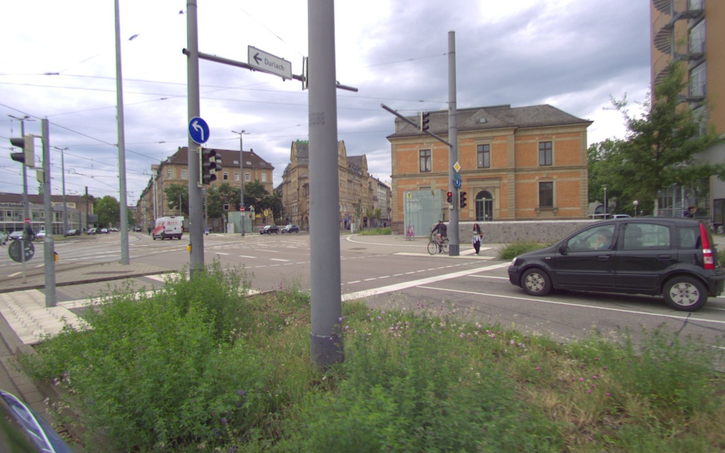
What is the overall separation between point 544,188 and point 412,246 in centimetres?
2712

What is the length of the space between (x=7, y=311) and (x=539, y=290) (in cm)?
1004

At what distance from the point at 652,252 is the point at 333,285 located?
627cm

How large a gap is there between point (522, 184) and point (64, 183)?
6893 centimetres

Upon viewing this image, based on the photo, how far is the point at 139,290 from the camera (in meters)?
9.04

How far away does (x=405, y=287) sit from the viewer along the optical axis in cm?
921

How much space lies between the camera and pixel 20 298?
8.38 meters

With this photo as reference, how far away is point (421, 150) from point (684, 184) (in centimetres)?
3194

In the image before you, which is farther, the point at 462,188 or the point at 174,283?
the point at 462,188

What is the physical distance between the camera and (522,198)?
138 ft

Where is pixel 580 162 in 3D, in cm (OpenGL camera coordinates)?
(2200, 627, -4076)

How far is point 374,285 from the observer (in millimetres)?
9540

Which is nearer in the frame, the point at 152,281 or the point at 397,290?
the point at 397,290

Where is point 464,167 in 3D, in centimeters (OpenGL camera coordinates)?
(1085, 614, -4285)

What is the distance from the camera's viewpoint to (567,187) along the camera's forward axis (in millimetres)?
41056

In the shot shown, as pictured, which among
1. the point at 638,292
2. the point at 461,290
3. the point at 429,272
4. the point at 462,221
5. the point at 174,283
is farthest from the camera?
the point at 462,221

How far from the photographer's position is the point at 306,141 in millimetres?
3565

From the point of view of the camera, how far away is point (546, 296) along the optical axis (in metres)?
7.76

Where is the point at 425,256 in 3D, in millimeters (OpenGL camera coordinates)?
(3235, -1510, -20506)

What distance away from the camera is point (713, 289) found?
621 centimetres

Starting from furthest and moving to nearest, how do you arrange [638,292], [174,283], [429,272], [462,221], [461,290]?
1. [462,221]
2. [429,272]
3. [174,283]
4. [461,290]
5. [638,292]

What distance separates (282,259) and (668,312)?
50.7 ft

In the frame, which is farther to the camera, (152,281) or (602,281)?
(152,281)
